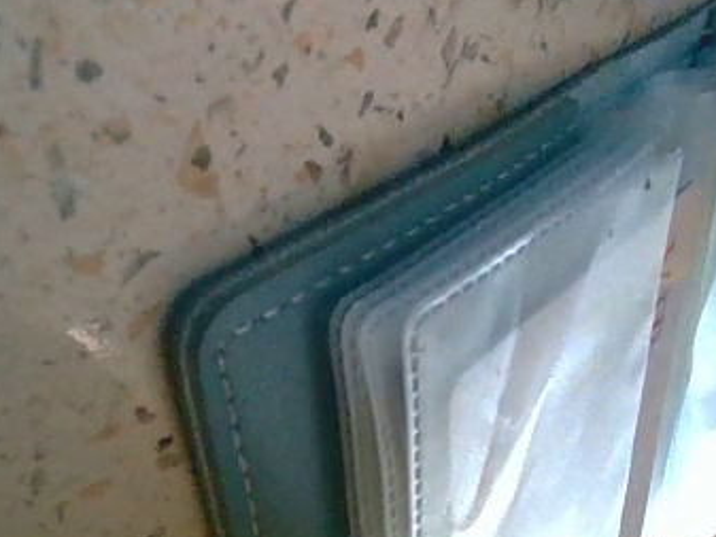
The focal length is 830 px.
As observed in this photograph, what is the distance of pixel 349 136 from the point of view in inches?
3.08

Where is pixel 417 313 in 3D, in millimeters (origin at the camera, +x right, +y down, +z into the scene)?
(5, 4, 74)

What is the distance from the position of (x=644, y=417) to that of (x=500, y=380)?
52mm

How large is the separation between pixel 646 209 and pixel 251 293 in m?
0.056

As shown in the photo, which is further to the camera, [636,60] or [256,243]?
[636,60]

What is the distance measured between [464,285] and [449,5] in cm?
2.8

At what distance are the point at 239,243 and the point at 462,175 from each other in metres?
0.028

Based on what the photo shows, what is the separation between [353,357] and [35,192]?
0.032 m

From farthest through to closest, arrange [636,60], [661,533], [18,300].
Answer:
[661,533]
[636,60]
[18,300]

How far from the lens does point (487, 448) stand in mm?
89

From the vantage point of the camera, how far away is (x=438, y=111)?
87mm

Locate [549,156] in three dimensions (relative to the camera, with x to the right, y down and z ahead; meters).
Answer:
(0.023, -0.013, 0.100)

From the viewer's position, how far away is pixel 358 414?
0.078 metres

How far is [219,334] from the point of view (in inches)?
2.71

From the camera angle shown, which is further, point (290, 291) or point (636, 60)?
point (636, 60)

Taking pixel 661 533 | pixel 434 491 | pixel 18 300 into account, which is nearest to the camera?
pixel 18 300

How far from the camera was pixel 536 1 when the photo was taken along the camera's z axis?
95 millimetres

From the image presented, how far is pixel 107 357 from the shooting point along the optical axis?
64 mm

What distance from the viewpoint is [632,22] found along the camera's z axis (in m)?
0.115

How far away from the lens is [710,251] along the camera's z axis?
0.136 meters

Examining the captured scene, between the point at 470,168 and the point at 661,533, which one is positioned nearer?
the point at 470,168

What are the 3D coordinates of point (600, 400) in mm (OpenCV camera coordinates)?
(32, 18, 110)
